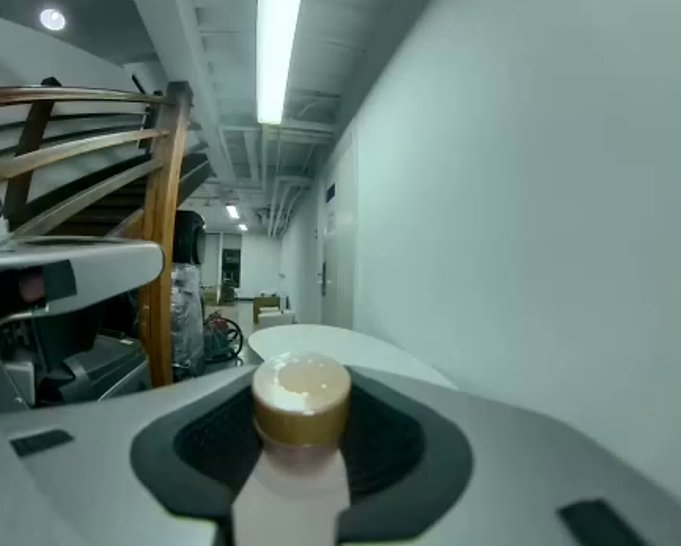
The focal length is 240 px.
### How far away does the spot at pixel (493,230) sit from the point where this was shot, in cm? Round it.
~51 centimetres.

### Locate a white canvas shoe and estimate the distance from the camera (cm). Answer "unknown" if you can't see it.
unknown

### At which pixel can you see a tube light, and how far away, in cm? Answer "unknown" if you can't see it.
(279,40), 72 centimetres

